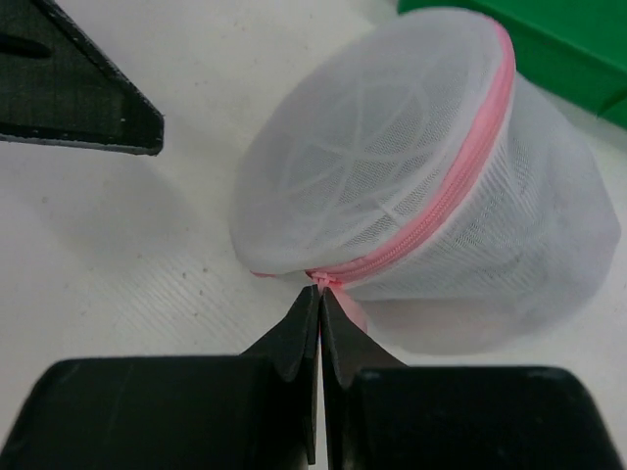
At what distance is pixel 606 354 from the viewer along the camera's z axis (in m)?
0.267

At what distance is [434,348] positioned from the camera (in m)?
0.256

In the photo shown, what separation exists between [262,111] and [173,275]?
13.9cm

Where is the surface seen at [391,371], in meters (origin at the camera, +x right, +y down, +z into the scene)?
(0.006, 0.012, 0.034)

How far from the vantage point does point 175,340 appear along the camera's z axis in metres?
0.271

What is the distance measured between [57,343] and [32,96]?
23.3cm

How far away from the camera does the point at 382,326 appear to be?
262 mm

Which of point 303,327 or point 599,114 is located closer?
point 303,327

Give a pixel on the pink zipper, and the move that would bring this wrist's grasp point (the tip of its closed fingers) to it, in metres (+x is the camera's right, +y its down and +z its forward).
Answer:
(441, 211), offset (0.041, -0.028, -0.021)

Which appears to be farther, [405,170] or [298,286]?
[298,286]

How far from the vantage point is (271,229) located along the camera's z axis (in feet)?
0.543

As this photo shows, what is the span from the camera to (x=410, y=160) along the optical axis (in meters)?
0.133

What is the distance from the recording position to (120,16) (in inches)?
12.02

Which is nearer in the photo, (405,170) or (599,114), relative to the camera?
(405,170)

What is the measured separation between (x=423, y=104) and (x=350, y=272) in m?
0.066

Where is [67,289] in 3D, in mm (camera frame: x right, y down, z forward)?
(-184, 35, 276)

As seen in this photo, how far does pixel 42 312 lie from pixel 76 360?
30.0 cm

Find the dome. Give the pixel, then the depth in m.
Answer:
(392, 166), 0.137 m

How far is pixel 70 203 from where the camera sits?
0.285 m
